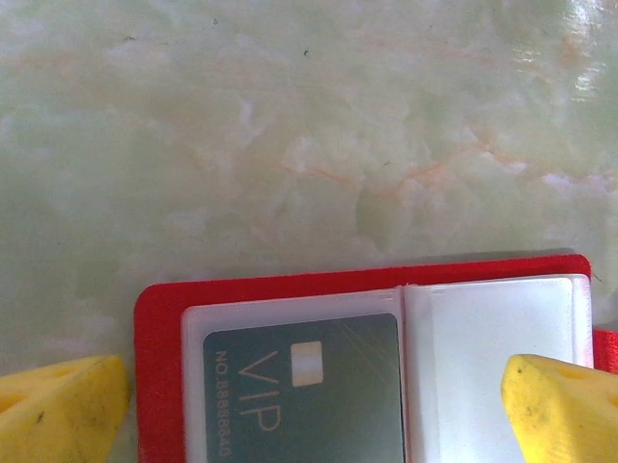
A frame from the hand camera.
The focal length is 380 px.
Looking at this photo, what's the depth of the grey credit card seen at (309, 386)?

10.1cm

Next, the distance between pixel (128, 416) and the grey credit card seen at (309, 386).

4.6cm

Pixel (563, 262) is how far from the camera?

13.9cm

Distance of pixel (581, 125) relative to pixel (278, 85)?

13.0cm

